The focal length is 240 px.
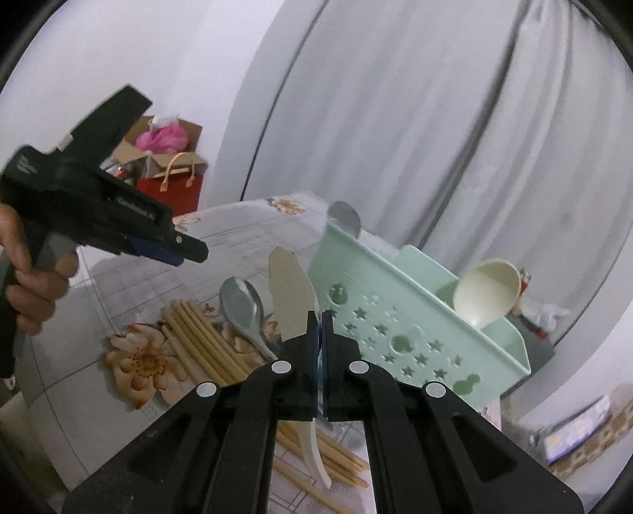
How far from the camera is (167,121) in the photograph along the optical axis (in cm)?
93.8

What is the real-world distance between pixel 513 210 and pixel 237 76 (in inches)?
56.34

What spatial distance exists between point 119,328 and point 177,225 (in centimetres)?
21.7

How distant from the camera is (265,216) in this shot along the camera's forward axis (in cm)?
50.1

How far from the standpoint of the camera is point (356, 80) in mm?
912

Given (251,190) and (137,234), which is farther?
(251,190)

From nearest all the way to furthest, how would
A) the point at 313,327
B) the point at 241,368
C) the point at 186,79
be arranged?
the point at 313,327 → the point at 241,368 → the point at 186,79

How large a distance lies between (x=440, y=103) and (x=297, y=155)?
75.5 centimetres

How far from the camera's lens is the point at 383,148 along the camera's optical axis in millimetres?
991

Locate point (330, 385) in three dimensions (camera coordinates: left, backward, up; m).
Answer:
(-0.002, -0.072, -0.041)

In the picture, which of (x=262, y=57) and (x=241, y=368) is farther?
(x=262, y=57)

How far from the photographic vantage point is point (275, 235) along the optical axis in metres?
0.451

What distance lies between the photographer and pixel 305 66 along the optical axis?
0.956 metres

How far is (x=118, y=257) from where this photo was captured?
23.7cm

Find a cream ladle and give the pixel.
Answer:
[489,291]

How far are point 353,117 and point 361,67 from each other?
276 mm

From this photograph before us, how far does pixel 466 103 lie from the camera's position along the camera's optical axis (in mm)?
747

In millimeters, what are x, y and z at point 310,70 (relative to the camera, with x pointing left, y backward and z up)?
(67, -961, 963)

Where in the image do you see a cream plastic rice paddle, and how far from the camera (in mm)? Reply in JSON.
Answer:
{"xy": [291, 295], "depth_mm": 136}
